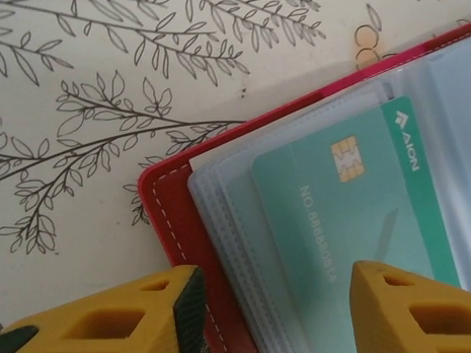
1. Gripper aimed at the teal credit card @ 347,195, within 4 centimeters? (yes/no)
Yes.
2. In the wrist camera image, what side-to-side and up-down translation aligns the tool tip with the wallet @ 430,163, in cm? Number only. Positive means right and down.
[5.0, -0.8]
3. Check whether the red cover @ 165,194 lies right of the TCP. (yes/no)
No.
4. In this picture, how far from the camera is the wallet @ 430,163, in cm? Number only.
12.8
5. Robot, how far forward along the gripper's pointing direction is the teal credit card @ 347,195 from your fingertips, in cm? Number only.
2.4
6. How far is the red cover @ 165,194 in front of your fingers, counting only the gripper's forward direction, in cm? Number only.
1.1
